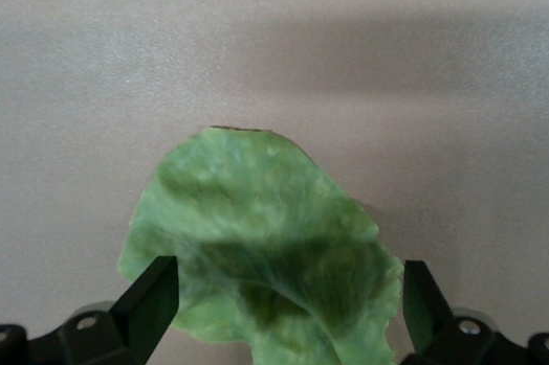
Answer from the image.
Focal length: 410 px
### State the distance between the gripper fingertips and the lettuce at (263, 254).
Around 0.7 inches to the lettuce at (263, 254).

